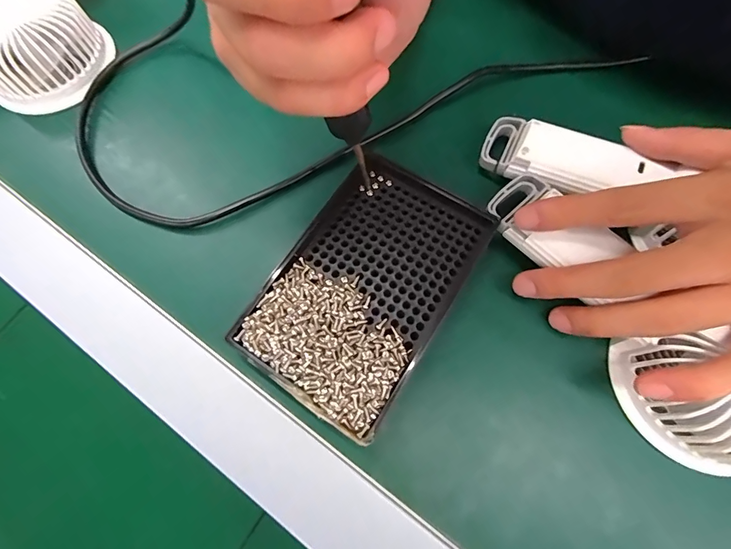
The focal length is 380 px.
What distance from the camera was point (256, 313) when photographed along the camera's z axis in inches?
7.80

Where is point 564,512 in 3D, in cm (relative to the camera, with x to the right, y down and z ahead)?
(17.0, 20.2, 32.1)

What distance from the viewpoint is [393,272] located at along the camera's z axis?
0.692ft

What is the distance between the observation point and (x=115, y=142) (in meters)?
0.26

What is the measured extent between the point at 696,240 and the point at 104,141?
1.128 ft

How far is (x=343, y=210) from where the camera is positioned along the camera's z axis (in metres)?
0.23

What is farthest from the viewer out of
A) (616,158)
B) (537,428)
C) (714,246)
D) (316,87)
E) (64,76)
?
(537,428)

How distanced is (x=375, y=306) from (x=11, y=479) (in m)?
0.40

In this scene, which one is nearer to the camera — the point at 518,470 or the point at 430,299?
the point at 430,299

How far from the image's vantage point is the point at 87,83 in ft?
0.88

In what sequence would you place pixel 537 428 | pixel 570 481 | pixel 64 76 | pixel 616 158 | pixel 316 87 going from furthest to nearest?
pixel 537 428 > pixel 570 481 > pixel 64 76 > pixel 616 158 > pixel 316 87

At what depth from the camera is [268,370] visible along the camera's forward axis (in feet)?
0.61

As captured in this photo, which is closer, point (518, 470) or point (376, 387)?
point (376, 387)

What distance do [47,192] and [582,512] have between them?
1.648 feet

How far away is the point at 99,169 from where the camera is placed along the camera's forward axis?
9.72 inches

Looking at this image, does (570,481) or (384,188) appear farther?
(570,481)

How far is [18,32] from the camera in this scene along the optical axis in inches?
9.48

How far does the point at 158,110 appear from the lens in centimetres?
27.2

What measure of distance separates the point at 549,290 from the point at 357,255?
0.339ft

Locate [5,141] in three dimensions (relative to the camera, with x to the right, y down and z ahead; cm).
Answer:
(-26.5, -9.8, 27.7)

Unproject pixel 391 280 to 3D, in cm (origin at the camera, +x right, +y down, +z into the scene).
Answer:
(1.5, 0.3, 20.9)

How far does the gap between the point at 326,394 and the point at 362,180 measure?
12.7 cm

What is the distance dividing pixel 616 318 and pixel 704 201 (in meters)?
0.06
